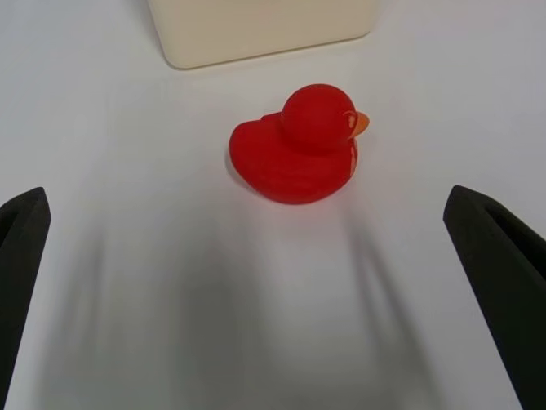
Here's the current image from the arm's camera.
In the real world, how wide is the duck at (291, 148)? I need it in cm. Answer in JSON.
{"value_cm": 5.3}

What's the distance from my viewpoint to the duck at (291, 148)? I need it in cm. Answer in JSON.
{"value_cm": 20.9}

